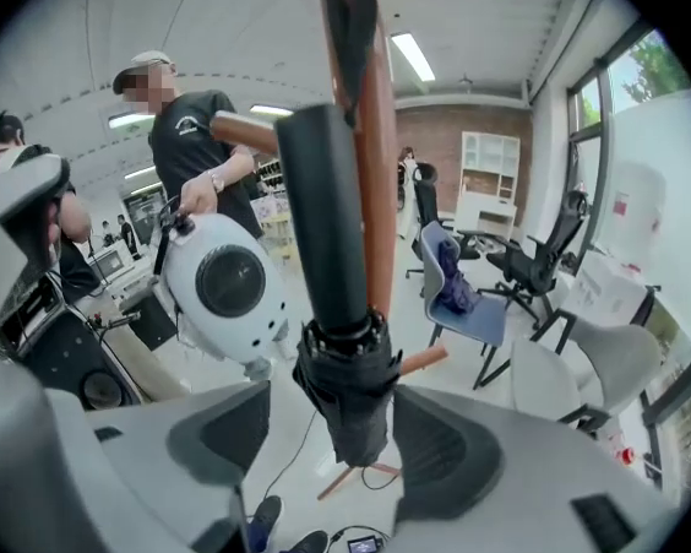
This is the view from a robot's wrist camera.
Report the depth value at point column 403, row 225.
3.385 m
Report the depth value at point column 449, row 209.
3.741 m
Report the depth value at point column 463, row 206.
3.221 m
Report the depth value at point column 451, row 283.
0.964 m
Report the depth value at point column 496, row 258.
1.465 m
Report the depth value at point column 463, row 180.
3.326 m
